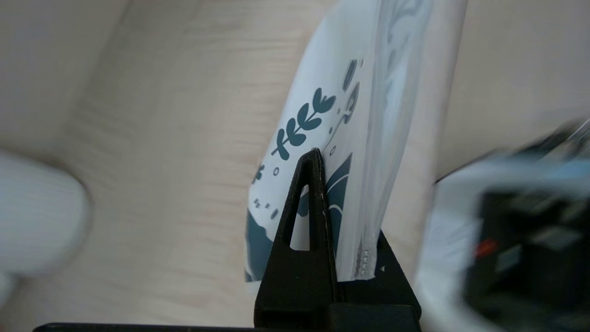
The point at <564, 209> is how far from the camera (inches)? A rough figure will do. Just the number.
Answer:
26
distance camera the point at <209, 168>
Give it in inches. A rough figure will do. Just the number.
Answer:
10
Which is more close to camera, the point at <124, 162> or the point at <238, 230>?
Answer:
point at <238, 230>
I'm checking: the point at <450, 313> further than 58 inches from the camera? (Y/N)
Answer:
N
